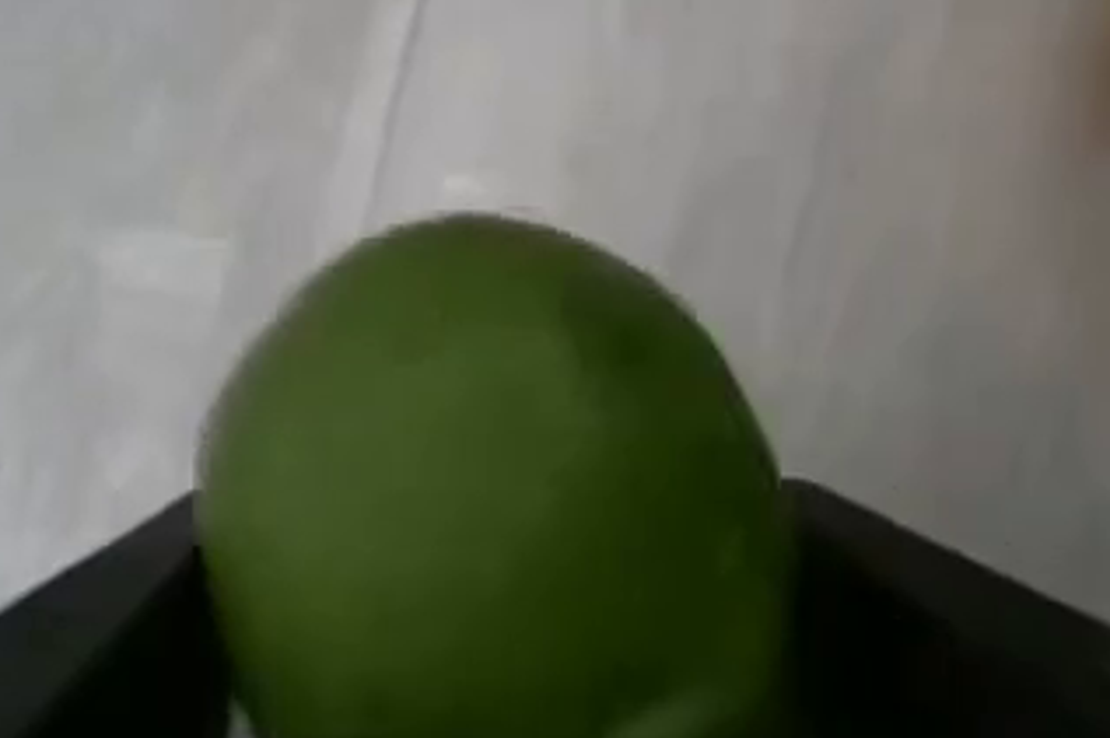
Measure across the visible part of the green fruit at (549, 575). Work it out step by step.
Actual span ~ 4.4 cm
Opposite edges: (224, 641), (790, 528)
Apparent span = sqrt((790 - 224)**2 + (641 - 528)**2) = 577 px
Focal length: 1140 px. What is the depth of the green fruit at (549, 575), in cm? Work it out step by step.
Depth = focal length * actual span / apparent span = 1140 * 4.4 / 577 = 8.7 cm
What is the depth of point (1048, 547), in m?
0.105
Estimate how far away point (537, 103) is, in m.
0.125
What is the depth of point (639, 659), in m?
0.080
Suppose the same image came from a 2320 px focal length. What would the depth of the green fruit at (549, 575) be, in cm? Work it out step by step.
Depth = focal length * actual span / apparent span = 2320 * 4.4 / 577 = 17.7 cm
